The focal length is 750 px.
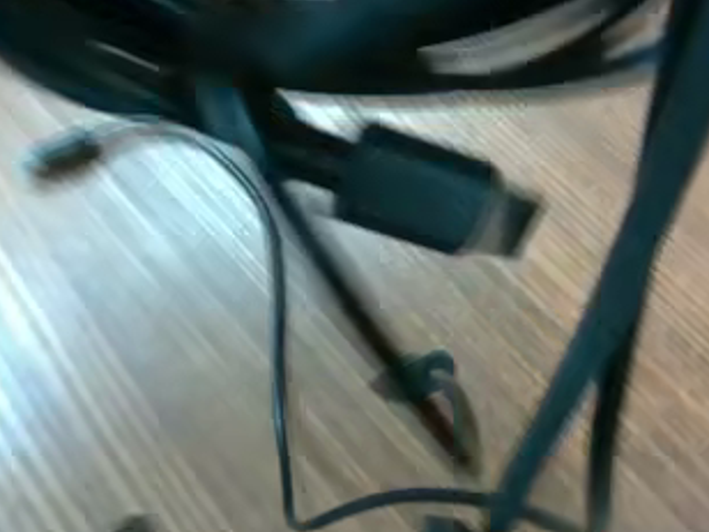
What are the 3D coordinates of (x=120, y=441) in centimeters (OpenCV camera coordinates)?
(-8.5, 6.3, 26.3)

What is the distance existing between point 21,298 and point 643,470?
231 millimetres

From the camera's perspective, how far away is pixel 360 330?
259 millimetres

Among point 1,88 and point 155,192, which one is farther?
point 1,88

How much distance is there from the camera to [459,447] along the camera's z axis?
0.244 metres

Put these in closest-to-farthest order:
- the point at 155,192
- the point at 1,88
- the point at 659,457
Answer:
the point at 659,457 → the point at 155,192 → the point at 1,88

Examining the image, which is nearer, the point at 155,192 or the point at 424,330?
the point at 424,330

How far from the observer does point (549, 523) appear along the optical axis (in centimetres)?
23.4

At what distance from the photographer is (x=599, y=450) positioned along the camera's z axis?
23.7 cm

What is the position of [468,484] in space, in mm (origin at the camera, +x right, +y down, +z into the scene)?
(36, 70, 241)

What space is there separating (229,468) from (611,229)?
152mm

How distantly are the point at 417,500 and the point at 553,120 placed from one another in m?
0.138

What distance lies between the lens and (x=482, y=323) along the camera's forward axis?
0.832 ft

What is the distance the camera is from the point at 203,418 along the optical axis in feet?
0.855

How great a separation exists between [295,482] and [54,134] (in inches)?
6.83

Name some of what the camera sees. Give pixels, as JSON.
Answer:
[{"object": "thin strand", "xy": [277, 330]}, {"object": "plug", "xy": [443, 194]}]

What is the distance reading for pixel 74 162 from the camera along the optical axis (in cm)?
29.7

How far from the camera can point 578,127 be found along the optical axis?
26.6 centimetres
